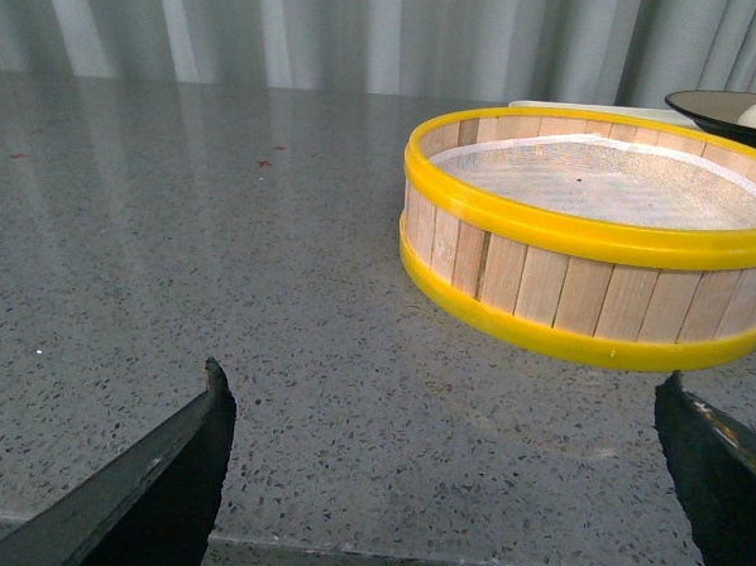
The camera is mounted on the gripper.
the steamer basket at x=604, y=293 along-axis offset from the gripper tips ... 0.104 m.
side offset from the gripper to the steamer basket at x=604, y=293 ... Right: 0.079 m.
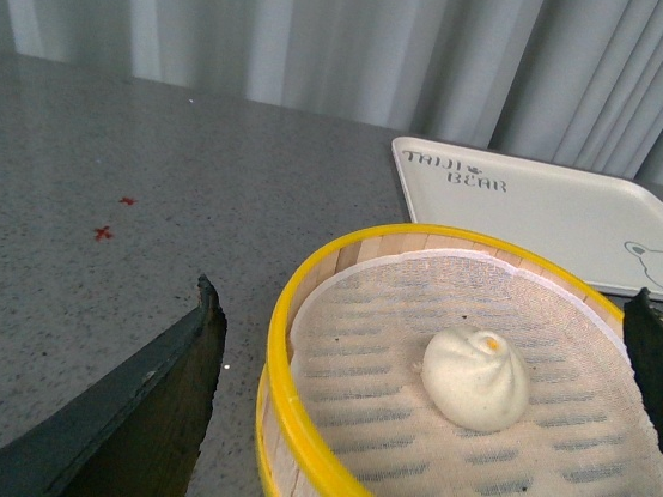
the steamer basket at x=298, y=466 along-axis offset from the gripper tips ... 0.031 m.
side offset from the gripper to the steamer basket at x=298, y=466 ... Left: 0.038 m.
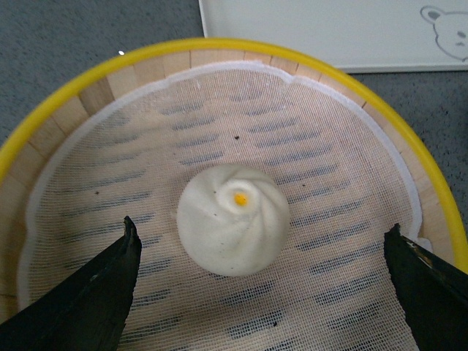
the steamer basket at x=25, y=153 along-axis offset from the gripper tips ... 0.045 m.
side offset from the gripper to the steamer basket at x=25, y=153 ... Left: 0.106 m.
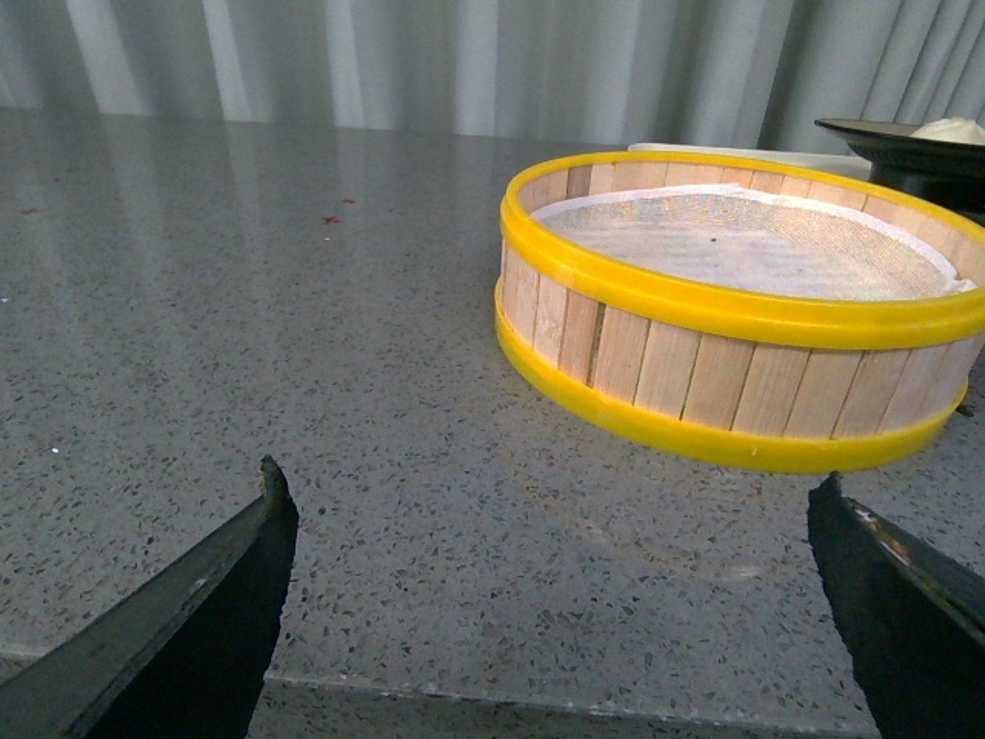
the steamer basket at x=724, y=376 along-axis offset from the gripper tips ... 0.106 m.
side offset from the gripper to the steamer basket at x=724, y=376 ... Right: 0.071 m.
